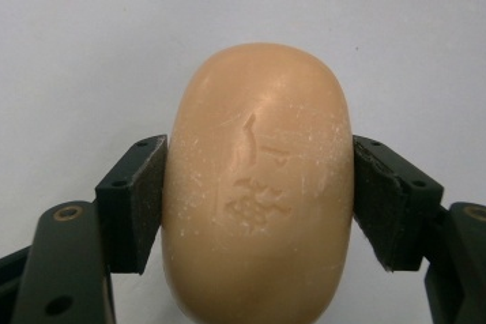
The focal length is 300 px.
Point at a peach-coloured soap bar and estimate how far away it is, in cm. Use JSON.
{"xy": [257, 202], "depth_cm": 7.7}
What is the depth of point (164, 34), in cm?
18.1
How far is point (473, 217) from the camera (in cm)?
6.8
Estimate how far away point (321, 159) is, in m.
0.08
